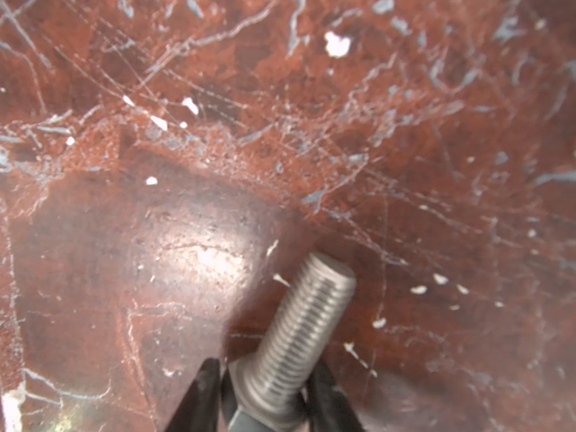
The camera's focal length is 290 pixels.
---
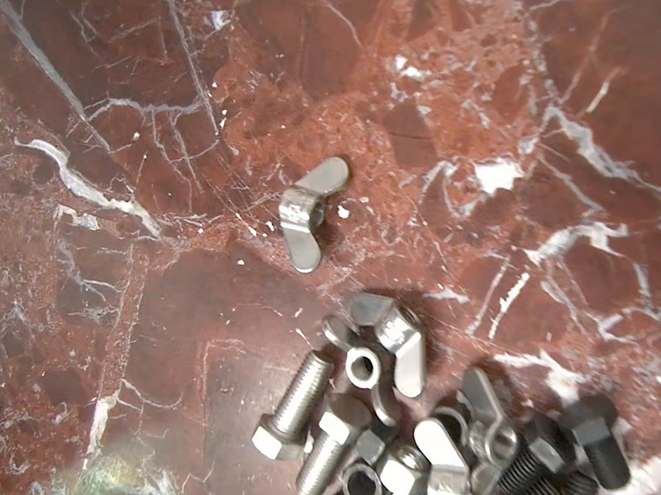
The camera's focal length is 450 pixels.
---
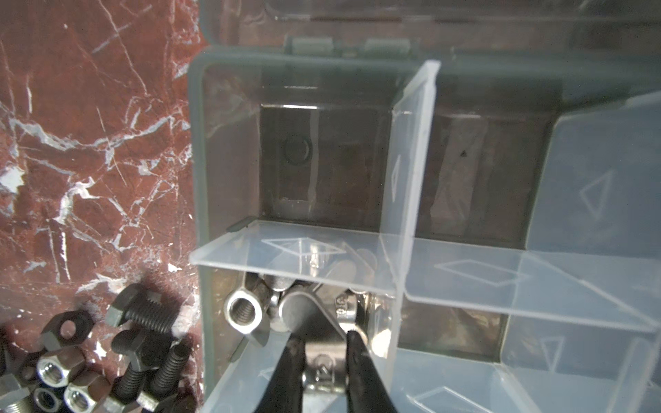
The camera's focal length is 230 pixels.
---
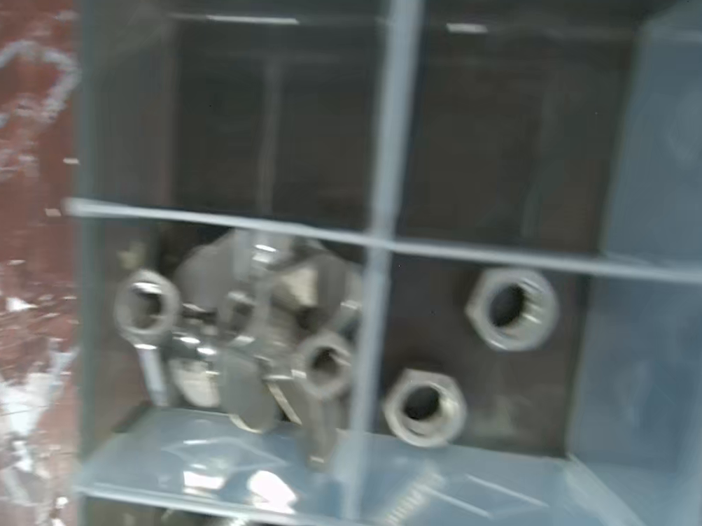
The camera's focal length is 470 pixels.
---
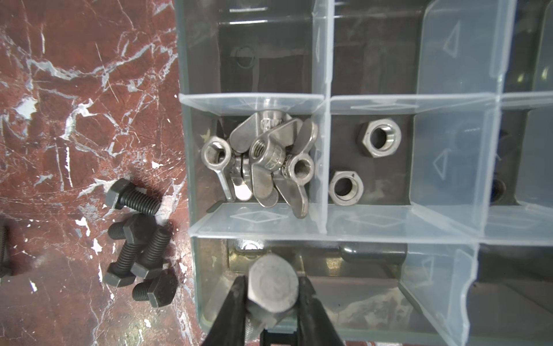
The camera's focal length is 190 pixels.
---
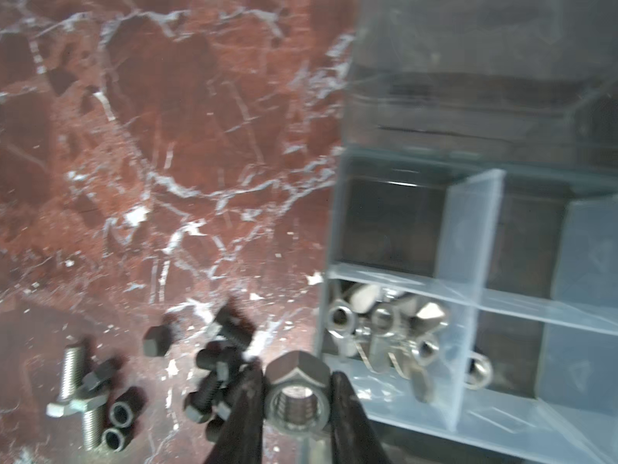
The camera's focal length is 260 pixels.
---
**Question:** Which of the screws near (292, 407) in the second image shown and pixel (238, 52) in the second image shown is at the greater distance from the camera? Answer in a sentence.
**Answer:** Comparing how far the screws near (292, 407) in the second image shown and pixel (238, 52) in the second image shown are from the camera, the farther is pixel (238, 52) in the second image shown.

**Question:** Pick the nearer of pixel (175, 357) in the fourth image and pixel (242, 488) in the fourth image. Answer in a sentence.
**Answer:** Weighing pixel (175, 357) in the fourth image against pixel (242, 488) in the fourth image for camera distance, the nearer is pixel (242, 488) in the fourth image.

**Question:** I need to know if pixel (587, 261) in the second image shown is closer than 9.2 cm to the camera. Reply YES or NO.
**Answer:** NO

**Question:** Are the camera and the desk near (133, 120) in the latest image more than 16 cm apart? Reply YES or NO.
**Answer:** YES

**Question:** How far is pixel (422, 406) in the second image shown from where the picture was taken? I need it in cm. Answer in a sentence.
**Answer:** In camera coordinates, pixel (422, 406) in the second image shown has a depth of 21.3 cm.

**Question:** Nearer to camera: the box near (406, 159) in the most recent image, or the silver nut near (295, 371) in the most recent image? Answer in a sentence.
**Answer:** Of the silver nut near (295, 371) in the most recent image and the box near (406, 159) in the most recent image, the one nearer the lens is the silver nut.

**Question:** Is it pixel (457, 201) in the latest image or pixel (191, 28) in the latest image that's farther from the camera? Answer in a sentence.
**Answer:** Between pixel (457, 201) in the latest image and pixel (191, 28) in the latest image, the more distant from the lens is pixel (191, 28) in the latest image.

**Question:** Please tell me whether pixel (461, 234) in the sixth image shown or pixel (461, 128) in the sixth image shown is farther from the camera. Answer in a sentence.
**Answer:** As for pixel (461, 234) in the sixth image shown and pixel (461, 128) in the sixth image shown, the farther away is pixel (461, 128) in the sixth image shown.

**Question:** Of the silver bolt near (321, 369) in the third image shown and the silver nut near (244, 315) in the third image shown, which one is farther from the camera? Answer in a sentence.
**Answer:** In terms of distance to the camera, between the silver nut near (244, 315) in the third image shown and the silver bolt near (321, 369) in the third image shown the larger belongs to the silver nut.

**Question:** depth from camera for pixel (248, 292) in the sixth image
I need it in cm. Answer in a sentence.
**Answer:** Relative to the camera, pixel (248, 292) in the sixth image sits at a depth of 20.4 cm.

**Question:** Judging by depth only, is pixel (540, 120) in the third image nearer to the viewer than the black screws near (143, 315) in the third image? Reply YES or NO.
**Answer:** YES

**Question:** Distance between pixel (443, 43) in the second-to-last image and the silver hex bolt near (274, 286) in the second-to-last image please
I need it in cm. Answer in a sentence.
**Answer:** In the real scene, pixel (443, 43) in the second-to-last image and the silver hex bolt near (274, 286) in the second-to-last image are separated by 15.6 cm, point to point.

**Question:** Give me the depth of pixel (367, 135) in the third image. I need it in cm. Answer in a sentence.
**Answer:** The range from the camera to pixel (367, 135) in the third image is 11.7 cm.

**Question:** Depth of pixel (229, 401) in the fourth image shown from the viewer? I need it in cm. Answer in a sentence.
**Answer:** In camera coordinates, pixel (229, 401) in the fourth image shown has a depth of 13.9 cm.

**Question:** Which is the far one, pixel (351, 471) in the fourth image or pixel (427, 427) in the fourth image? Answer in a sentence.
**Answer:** Of pixel (351, 471) in the fourth image and pixel (427, 427) in the fourth image, the one sitting further away is pixel (427, 427) in the fourth image.

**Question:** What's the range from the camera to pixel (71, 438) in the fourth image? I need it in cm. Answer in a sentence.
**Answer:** Pixel (71, 438) in the fourth image lies at roughly 16.6 cm from the camera.

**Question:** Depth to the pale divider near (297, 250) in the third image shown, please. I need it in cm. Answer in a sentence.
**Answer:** The pale divider near (297, 250) in the third image shown sits 9.4 cm from the camera.

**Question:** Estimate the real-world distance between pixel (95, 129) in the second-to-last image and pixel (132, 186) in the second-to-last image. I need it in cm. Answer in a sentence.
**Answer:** Measured point to point, pixel (95, 129) in the second-to-last image and pixel (132, 186) in the second-to-last image are 5.5 cm apart.

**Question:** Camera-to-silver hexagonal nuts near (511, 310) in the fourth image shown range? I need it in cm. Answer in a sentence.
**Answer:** The range from the camera to the silver hexagonal nuts near (511, 310) in the fourth image shown is 15.9 cm.

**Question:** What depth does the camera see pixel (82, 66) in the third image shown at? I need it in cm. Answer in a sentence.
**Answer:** The range from the camera to pixel (82, 66) in the third image shown is 13.1 cm.

